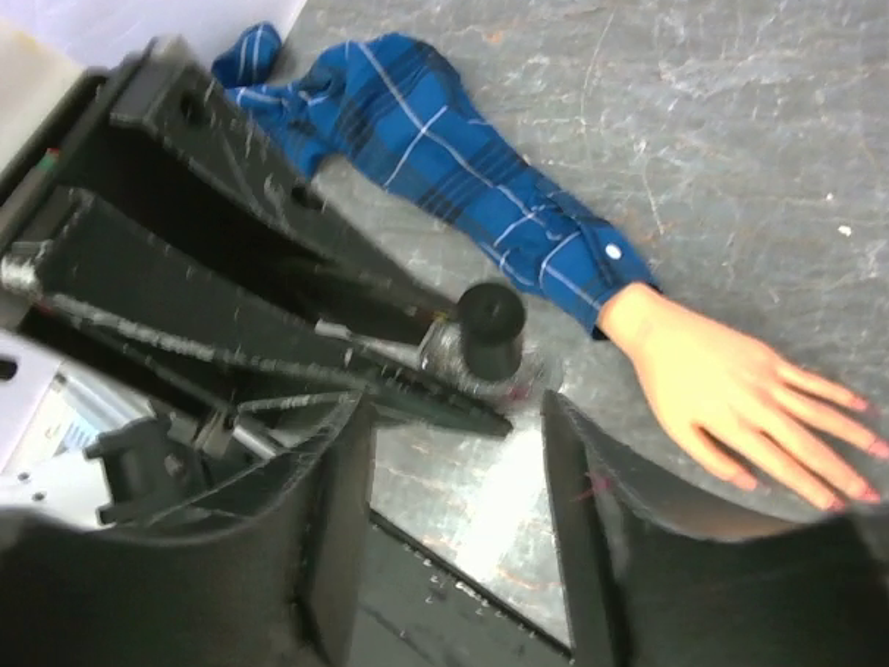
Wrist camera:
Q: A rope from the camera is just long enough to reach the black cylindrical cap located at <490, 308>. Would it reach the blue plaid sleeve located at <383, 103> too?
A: no
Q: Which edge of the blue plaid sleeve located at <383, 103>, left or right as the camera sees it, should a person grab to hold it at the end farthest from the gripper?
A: left
